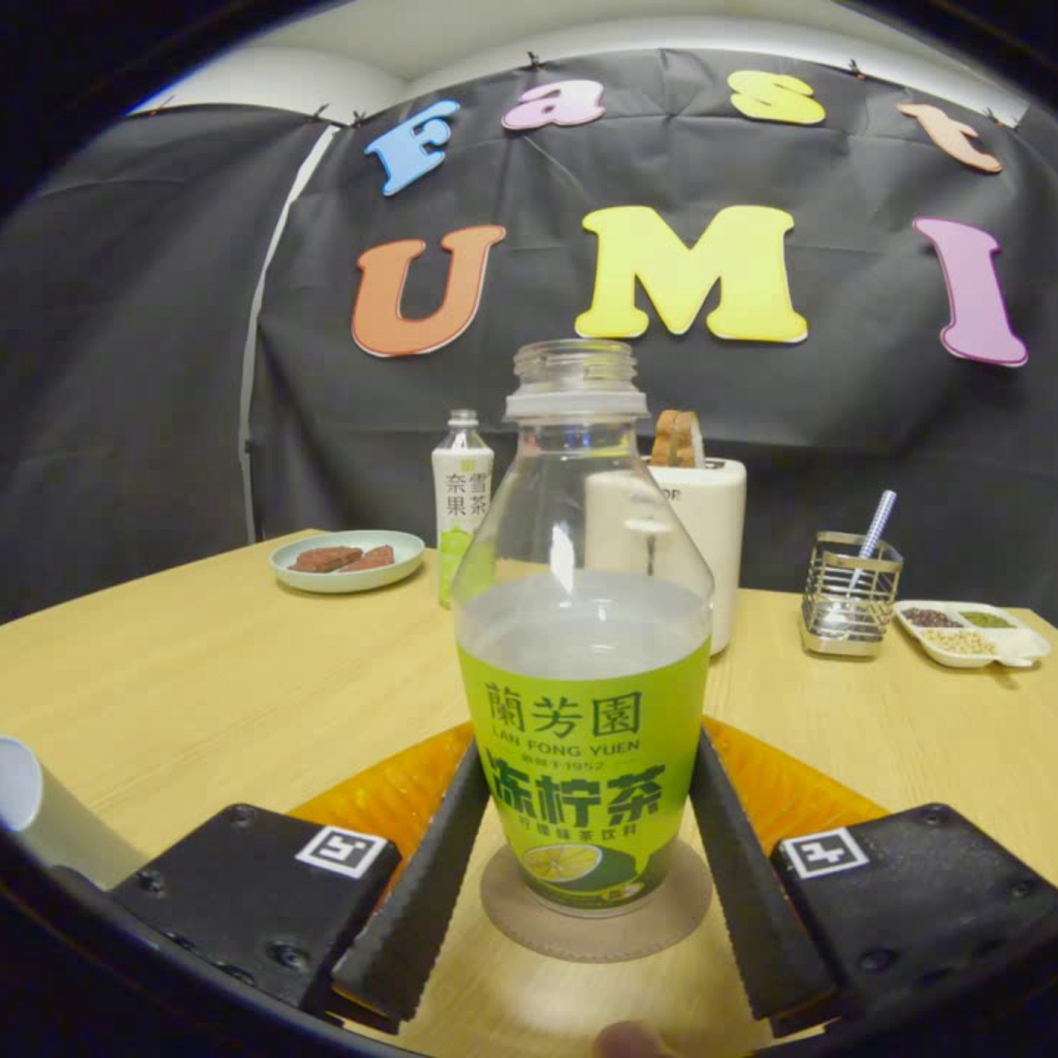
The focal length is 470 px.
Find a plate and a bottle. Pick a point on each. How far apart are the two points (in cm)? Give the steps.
Plate: pixel (357, 538), depth ≈ 64.2 cm
Bottle: pixel (587, 582), depth ≈ 9.1 cm
Offset across the image ≈ 35.4 cm
Depth offset = 64.2 − 9.1 = 55.1 cm
Straight-line distance = √(offset across the image² + depth offset²) = √(35.4² + 55.1²) = 65.5 cm
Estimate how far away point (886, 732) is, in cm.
25.3
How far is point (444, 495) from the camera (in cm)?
43.4
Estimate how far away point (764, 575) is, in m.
0.61
